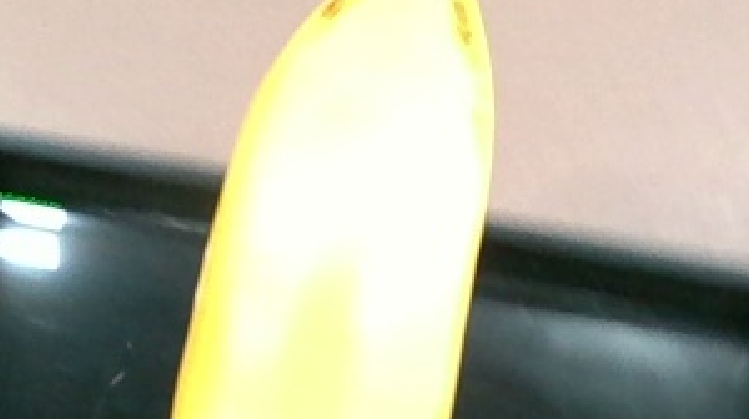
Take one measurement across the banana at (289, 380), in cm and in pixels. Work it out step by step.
True size: about 3.4 cm
Endpoints: (179, 368), (452, 400)
Size in pixels = sqrt((452 - 179)^2 + (400 - 368)^2) = 275 px
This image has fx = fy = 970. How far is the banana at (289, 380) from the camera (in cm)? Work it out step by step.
Distance from the camera = focal length * true size / size in pixels = 970 * 3.4 / 275 = 12.0 cm
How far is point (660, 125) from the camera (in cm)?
31.0
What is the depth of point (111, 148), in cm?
30.8
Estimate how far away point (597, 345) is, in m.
0.303
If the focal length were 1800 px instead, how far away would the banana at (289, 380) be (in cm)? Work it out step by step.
Distance from the camera = focal length * true size / size in pixels = 1800 * 3.4 / 275 = 22.3 cm
